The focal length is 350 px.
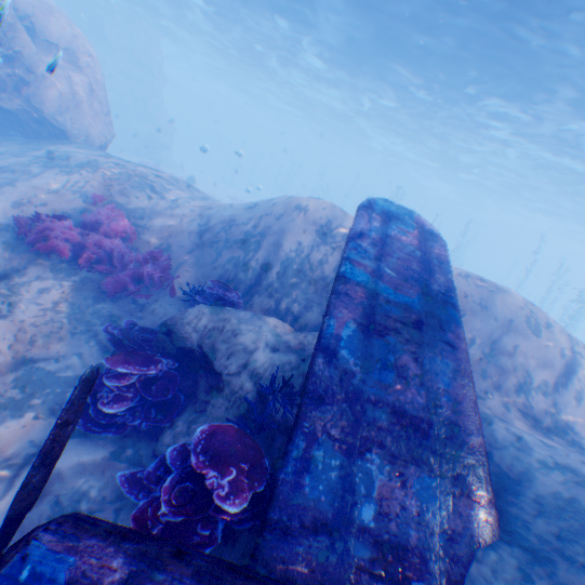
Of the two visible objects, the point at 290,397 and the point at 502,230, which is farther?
the point at 502,230

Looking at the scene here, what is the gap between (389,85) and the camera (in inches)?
1003

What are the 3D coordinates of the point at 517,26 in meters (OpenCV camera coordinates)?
(9.12, -10.77, 14.21)

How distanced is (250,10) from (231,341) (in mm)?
26255

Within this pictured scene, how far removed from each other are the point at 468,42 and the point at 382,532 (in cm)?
2072

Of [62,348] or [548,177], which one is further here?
[548,177]

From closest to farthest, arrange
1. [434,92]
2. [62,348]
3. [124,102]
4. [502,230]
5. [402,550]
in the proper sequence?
[402,550] → [62,348] → [434,92] → [124,102] → [502,230]

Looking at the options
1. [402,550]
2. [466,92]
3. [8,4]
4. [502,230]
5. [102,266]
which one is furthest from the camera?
[502,230]

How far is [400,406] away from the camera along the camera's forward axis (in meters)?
4.38

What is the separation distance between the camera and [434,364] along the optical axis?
15.9ft

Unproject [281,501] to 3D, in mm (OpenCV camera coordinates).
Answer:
(-110, 2118, 3484)

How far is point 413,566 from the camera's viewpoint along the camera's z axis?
137 inches

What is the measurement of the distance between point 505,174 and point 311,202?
33782mm

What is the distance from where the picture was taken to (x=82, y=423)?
4.60m

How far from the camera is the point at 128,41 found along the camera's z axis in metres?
36.2

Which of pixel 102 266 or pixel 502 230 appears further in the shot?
pixel 502 230

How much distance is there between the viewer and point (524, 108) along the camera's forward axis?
2037 cm

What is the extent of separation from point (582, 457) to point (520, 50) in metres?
17.8

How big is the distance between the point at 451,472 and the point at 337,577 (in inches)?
69.8

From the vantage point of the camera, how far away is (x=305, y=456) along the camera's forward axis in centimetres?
376

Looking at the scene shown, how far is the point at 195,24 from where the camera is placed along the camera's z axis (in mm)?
30368

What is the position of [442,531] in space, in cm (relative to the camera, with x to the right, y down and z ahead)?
(162, 258, 372)

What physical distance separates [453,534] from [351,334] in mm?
2462
